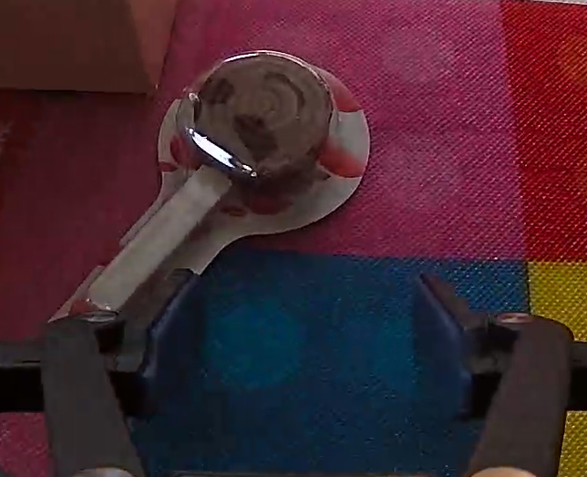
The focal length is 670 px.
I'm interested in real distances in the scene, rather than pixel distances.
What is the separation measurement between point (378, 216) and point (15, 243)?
10.3 centimetres

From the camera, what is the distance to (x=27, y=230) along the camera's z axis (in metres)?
0.185

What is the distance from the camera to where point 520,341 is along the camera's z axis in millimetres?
90

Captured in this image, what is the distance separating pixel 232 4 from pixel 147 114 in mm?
51

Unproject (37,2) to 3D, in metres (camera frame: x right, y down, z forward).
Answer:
(-0.071, -0.062, 0.169)

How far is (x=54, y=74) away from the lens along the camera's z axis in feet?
0.646

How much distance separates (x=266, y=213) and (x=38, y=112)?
82mm

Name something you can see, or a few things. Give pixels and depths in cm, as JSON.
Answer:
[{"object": "packaged chocolate lollipop", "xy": [259, 119], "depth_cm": 17.9}]

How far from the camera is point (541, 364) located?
3.29 inches

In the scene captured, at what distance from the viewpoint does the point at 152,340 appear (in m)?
0.100

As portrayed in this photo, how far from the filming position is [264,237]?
0.602ft

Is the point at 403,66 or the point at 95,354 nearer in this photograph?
the point at 95,354

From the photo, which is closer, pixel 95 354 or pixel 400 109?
pixel 95 354

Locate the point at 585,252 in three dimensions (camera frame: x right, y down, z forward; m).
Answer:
(0.081, 0.006, 0.178)

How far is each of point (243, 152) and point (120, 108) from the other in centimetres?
5.1

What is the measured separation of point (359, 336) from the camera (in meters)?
0.171

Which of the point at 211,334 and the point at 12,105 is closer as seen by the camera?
the point at 211,334

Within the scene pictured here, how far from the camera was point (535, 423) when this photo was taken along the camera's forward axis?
7.1 centimetres
